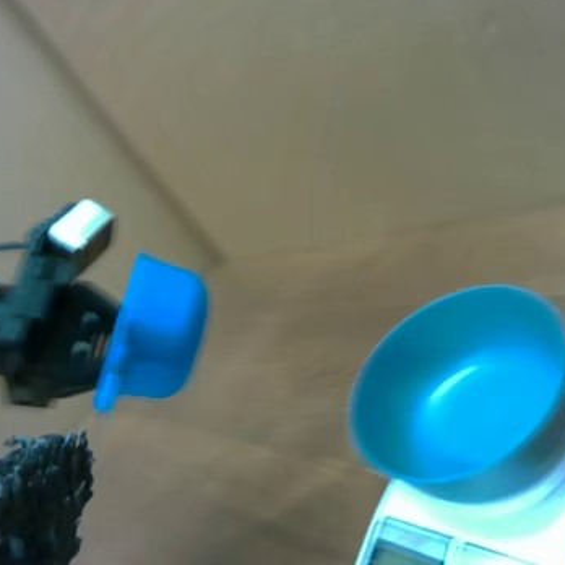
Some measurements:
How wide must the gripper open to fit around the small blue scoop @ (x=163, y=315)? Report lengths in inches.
1.9 inches
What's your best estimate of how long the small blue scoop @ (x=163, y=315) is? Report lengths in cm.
7.9 centimetres
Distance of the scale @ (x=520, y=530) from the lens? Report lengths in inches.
13.5 inches
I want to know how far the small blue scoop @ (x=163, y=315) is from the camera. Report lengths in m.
0.306 metres
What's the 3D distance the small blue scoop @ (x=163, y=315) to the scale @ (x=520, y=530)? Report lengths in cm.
26.5 centimetres
